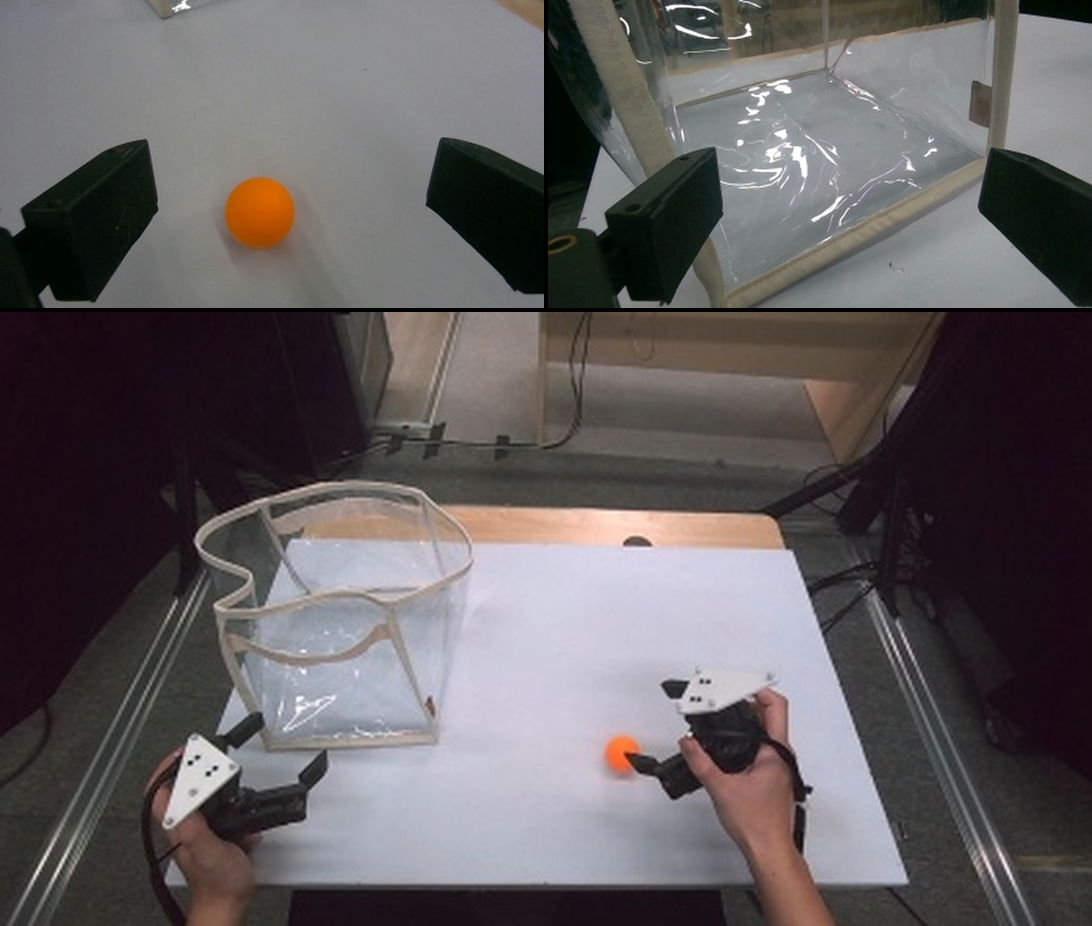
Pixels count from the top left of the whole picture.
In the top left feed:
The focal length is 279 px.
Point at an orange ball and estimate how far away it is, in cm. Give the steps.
Pixel: (260, 212)
Edges: (260, 177), (260, 248)
Span in the image = 248 − 177 = 71 px
Physical span ≈ 3.9 cm
Depth = focal length × physical span ÷ span in the image = 279 × 3.9 ÷ 71 = 15.3 cm
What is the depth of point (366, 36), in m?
0.27
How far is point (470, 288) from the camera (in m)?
0.17
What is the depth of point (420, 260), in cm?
17.1
